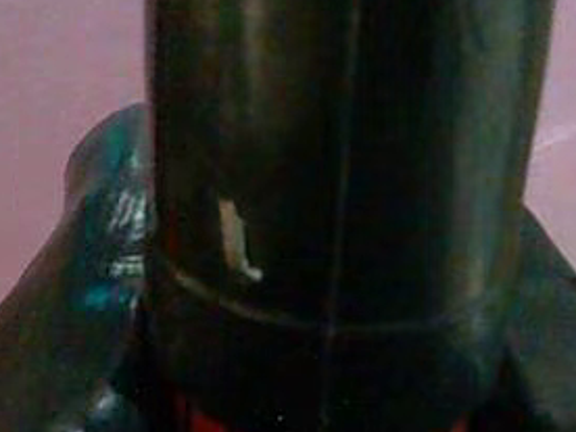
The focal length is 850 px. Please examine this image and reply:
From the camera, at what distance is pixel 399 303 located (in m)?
0.055

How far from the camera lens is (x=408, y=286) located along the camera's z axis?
5.5 centimetres

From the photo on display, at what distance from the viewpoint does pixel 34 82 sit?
11.87 inches

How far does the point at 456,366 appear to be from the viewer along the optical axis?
5.9 cm

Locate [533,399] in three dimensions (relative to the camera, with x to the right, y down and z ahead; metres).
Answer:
(0.016, 0.012, 0.060)

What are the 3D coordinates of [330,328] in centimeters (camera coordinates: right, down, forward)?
(0.3, 0.7, 5.5)

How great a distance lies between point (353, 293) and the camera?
2.13 inches

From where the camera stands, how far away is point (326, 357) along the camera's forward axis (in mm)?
56

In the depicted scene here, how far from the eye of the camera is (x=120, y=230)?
6.7cm

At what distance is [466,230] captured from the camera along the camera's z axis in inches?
2.17

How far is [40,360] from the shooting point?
58 mm

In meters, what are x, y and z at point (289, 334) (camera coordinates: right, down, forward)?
(0.000, 0.007, 0.055)
